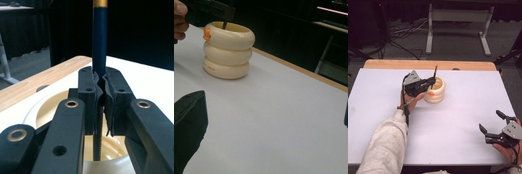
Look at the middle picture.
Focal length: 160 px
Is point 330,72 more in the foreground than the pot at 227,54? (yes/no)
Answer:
No
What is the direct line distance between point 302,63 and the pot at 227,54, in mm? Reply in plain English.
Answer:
Roughly 1556 millimeters in a straight line.
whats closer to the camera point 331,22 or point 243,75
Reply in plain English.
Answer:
Point 243,75.
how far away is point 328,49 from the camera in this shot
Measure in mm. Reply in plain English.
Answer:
1588 millimeters or so.
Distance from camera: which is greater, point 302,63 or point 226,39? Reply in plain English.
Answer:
Farther: point 302,63
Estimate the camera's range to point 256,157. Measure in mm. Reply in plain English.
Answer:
Estimated at 190 millimeters.
